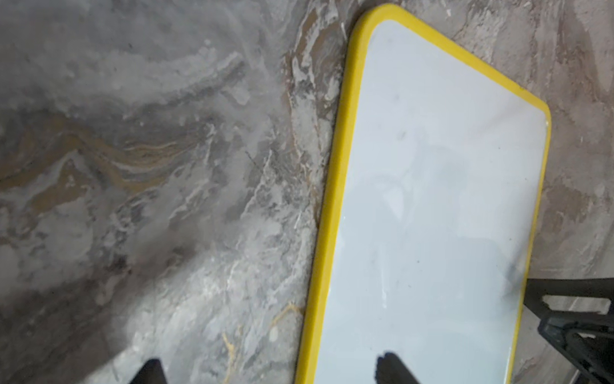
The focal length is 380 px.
**For this image, is the spot at pixel x=43, y=328 less than 4.2 centimetres away from the camera? Return a boolean.**
false

**Distance of the spot at pixel x=411, y=94 from the lens?**
17.3 centimetres

**The spot at pixel x=537, y=336 is it farther from camera than the spot at pixel x=2, y=183? Return a boolean.**
true

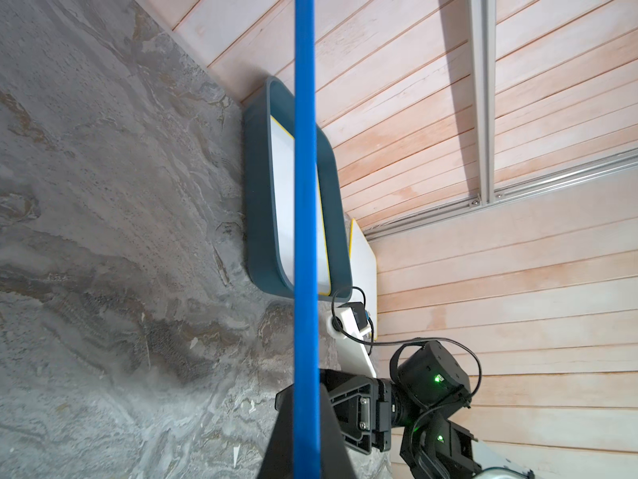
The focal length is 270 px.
**For this image, is the spot at pixel x=152, y=267 less than 20 centimetres away from the camera? Return a boolean.**
false

**Distance of the spot at pixel x=270, y=86 from the lens?**
44.9 centimetres

**The spot at pixel x=104, y=107 is it farther from camera than the spot at pixel x=414, y=89? Return a boolean.**
false

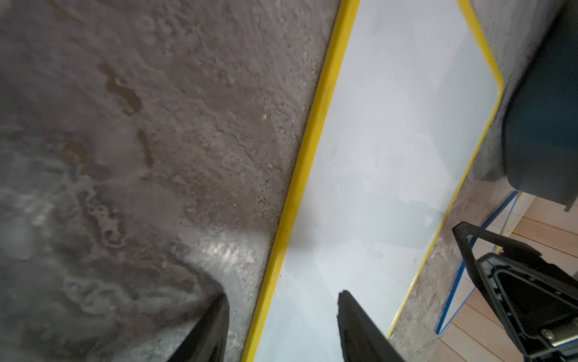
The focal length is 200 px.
**For this image, is the spot at pixel x=107, y=224 less than 10 centimetres away from the camera? Return a boolean.**
true

**Distance of the spot at pixel x=456, y=110 from the lens?**
15.3 centimetres

**The spot at pixel x=112, y=206 is it farther from camera than the spot at pixel x=396, y=169? Return a boolean.**
false

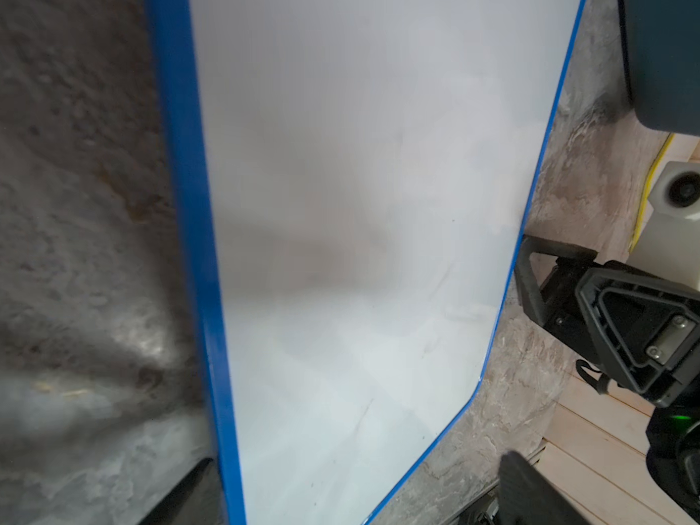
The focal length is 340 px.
**For this image, is the spot at pixel x=299, y=476 less than 8 centimetres away from the camera? Return a boolean.**
false

**Distance of the spot at pixel x=66, y=496 from the lens?**
9.2 centimetres

**The spot at pixel x=110, y=44 is it farther from camera than the spot at pixel x=454, y=172? Return a boolean.**
false

